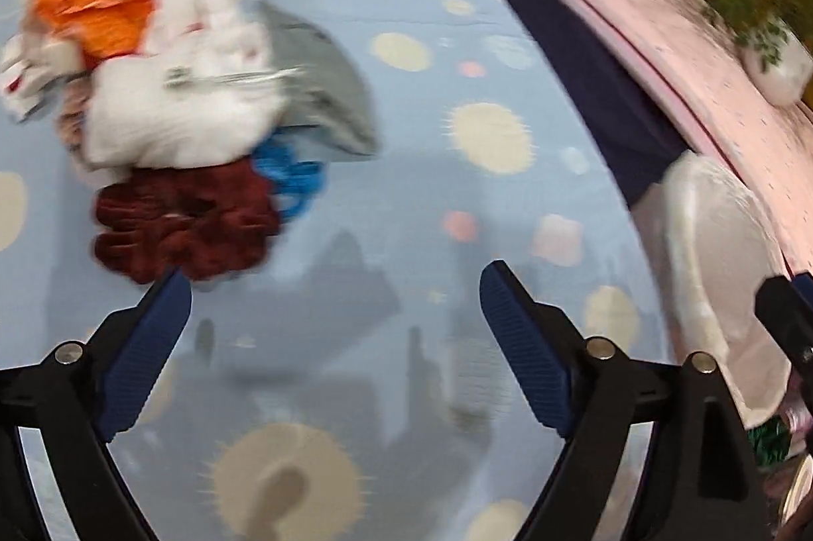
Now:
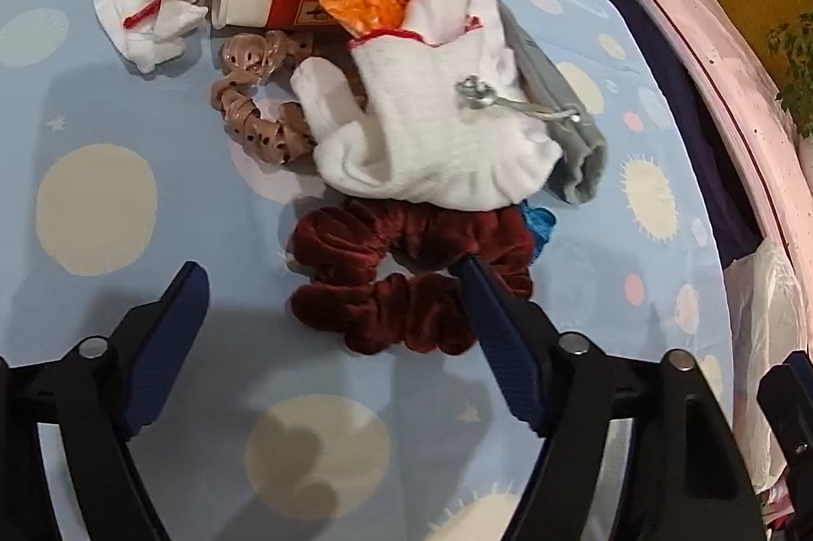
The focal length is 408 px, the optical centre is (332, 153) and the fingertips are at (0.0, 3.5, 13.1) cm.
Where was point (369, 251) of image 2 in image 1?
[134, 207]
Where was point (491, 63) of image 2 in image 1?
[213, 53]
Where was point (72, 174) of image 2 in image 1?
out of view
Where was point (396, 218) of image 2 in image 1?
[161, 183]
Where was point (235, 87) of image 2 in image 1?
[70, 117]
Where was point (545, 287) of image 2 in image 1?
[318, 230]
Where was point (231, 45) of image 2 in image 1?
[69, 89]
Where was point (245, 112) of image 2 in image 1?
[69, 132]
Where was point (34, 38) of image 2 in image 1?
out of view
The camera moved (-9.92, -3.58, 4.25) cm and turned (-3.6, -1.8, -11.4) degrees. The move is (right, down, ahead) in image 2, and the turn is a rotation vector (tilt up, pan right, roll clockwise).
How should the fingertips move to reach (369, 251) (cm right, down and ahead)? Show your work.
In image 1: (134, 207)
Lens distortion: too large to triangulate
Depth by eye ~ 13.1 cm
Right of the camera = (x - centre x) * depth / focal length = (369 - 332) * 13.1 / 408 = 1.2 cm
Down from the camera = (y - centre y) * depth / focal length = (251 - 153) * 13.1 / 408 = 3.1 cm
From the fingertips = (right, down, depth) - fingertips = (1.2, 3.1, 13.1) - (0.0, 3.5, 13.1) = (1.2, -0.4, 0.0) cm
Between the fingers? yes
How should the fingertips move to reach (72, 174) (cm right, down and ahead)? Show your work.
In image 1: out of view, so can't triangulate
Depth by eye ~ 13.8 cm
Right of the camera ~ -10.3 cm
Down from the camera ~ 0.8 cm
From the fingertips = (right, down, depth) - fingertips = (-10.3, 0.8, 13.8) - (0.0, 3.5, 13.1) = (-10.3, -2.7, 0.7) cm
Between the fingers? no
